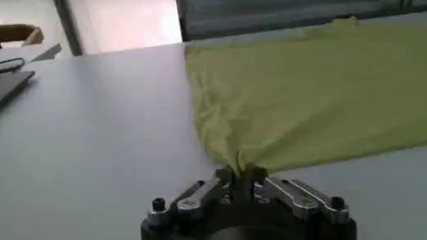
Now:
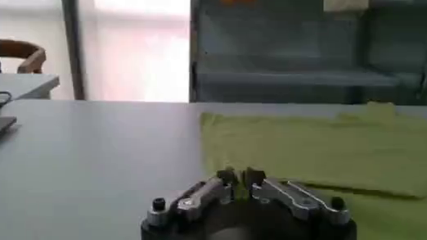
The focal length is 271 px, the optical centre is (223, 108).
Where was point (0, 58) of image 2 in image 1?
[1, 44]
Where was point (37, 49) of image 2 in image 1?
[33, 30]
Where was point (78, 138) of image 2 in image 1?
[88, 77]
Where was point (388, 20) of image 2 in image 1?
out of view
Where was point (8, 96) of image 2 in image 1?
[22, 61]
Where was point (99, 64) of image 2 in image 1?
[94, 36]
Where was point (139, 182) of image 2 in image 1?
[139, 93]
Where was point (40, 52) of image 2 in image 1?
[36, 31]
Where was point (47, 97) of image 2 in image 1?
[53, 58]
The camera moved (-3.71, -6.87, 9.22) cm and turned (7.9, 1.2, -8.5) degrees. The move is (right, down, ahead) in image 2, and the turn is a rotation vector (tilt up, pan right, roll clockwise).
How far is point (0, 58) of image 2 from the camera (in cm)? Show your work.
Match in image 1: (1, 44)
Lens distortion: small
Without the rotation = (1, 44) rotated by (-7.9, -1.2, 8.5) degrees = (8, 50)
Shift in x = 8 − 0 = 8 px, too small to triangulate
Depth by eye ≈ 143.2 cm
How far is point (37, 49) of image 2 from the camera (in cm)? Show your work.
Match in image 1: (33, 30)
Lens distortion: small
Without the rotation = (33, 30) rotated by (-7.9, -1.2, 8.5) degrees = (42, 42)
Shift in y = 42 − 49 = -7 px, too small to triangulate
Depth by eye ≈ 133.6 cm
